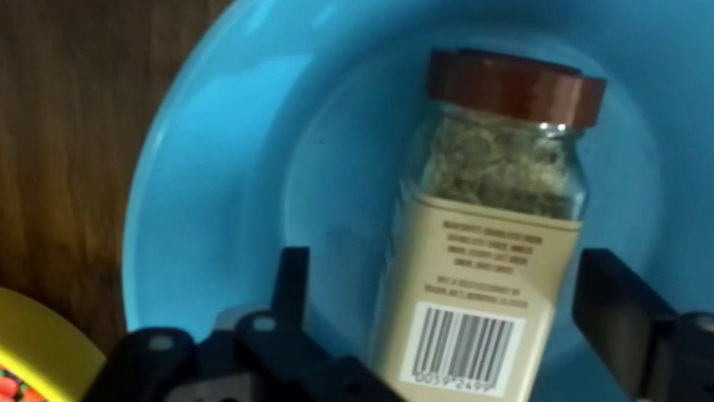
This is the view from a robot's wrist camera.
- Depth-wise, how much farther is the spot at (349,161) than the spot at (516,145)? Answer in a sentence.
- The extra depth of the spot at (349,161) over the spot at (516,145) is 1.7in.
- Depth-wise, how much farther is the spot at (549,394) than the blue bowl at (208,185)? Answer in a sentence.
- The extra depth of the spot at (549,394) over the blue bowl at (208,185) is 2.2in.
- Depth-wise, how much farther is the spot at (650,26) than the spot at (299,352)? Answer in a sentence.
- The extra depth of the spot at (650,26) over the spot at (299,352) is 1.8in.
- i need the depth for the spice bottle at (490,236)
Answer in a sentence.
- The photo places the spice bottle at (490,236) at a depth of 5.9in.
